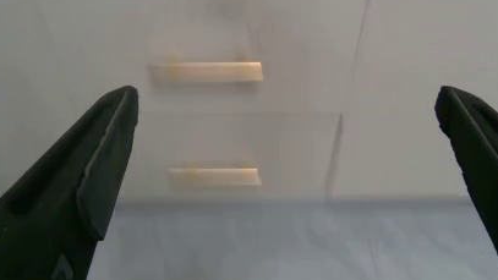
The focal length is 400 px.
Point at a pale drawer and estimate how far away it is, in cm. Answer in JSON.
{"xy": [206, 155], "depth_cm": 68.6}
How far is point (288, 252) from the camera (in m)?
0.726
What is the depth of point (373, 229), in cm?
75.9
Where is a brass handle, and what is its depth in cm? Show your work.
Position in the image: (190, 177)
Endpoints: (170, 177), (258, 177)
Size in the image = 258 − 170 = 88 px
Actual size ≈ 16.1 cm
Depth = focal length × actual size ÷ size in the image = 400 × 16.1 ÷ 88 = 73.2 cm
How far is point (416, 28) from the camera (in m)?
0.526
